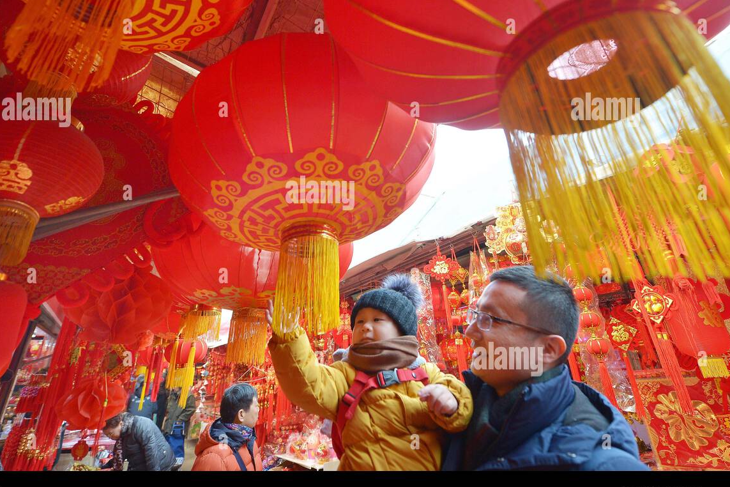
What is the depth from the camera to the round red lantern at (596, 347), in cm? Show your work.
Edges: (585, 346), (611, 346)
Physical size parallel to the image plane ≈ 22.1 cm
Size in pixels = 611 - 585 = 26 px
Focal length ≈ 400 px
Distance = focal length × physical size / size in pixels = 400 × 22.1 / 26 = 340.0 cm
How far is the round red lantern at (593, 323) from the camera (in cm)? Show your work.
Edges: (590, 309), (590, 333)
Physical size parallel to the image plane ≈ 20.1 cm
Size in pixels = 333 - 309 = 24 px
Distance = focal length × physical size / size in pixels = 400 × 20.1 / 24 = 335.0 cm
